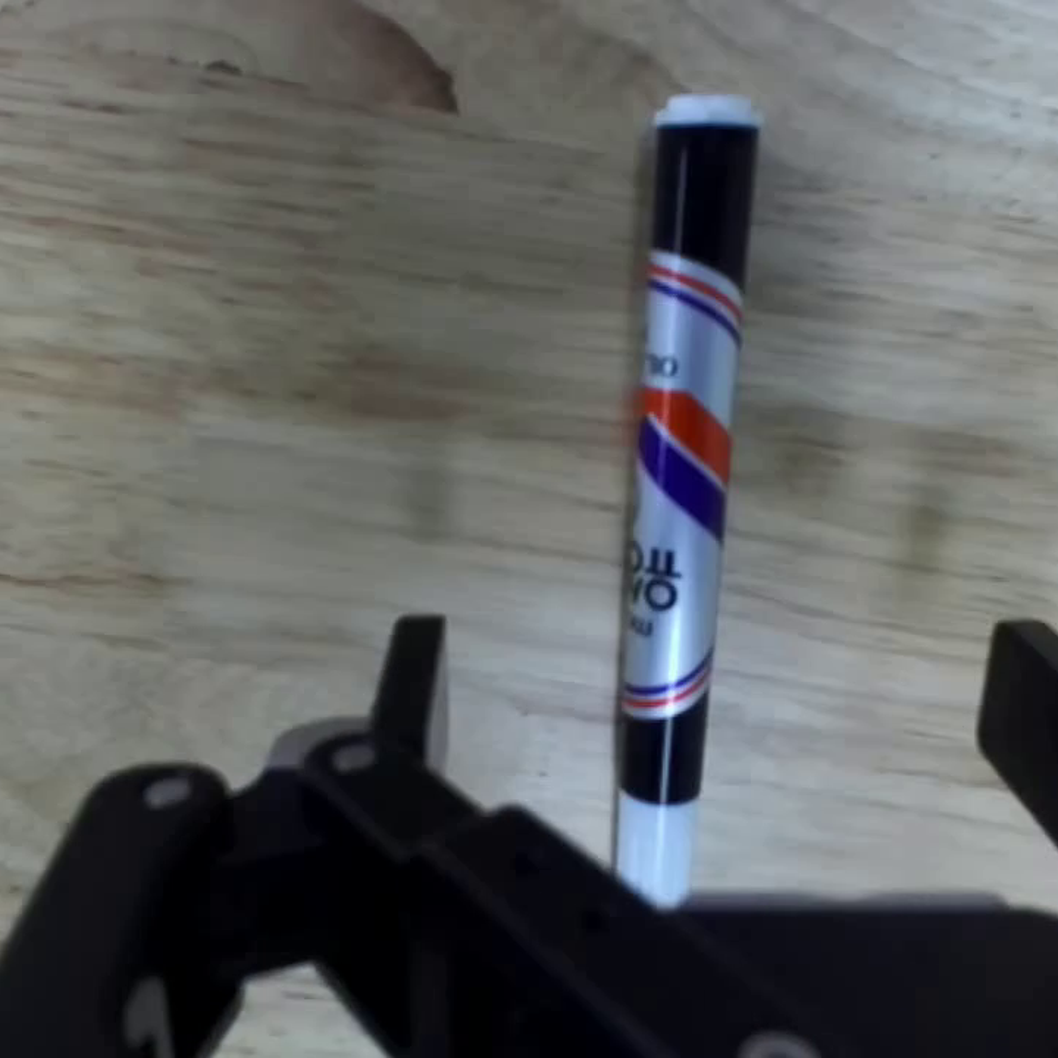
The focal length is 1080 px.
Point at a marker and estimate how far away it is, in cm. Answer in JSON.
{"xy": [709, 122], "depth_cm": 16.8}
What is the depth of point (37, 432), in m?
0.190
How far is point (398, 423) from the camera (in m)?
0.189
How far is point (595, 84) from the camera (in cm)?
17.4
